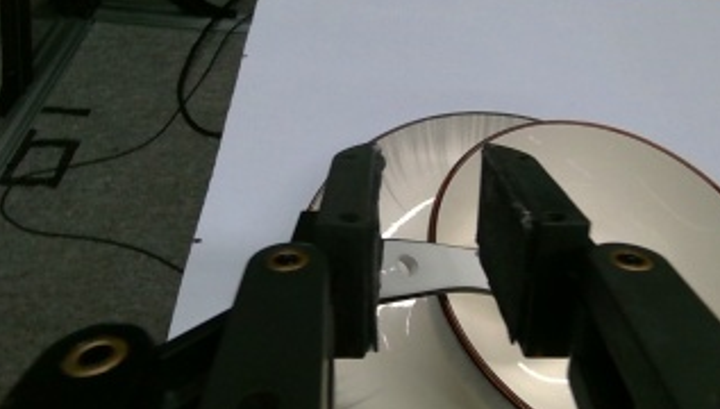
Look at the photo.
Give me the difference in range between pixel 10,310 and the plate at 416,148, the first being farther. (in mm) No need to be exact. around 634 millimetres
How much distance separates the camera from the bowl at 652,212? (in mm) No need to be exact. around 177 millimetres
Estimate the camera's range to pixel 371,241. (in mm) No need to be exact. around 81 millimetres
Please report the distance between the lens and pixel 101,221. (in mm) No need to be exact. around 967 millimetres
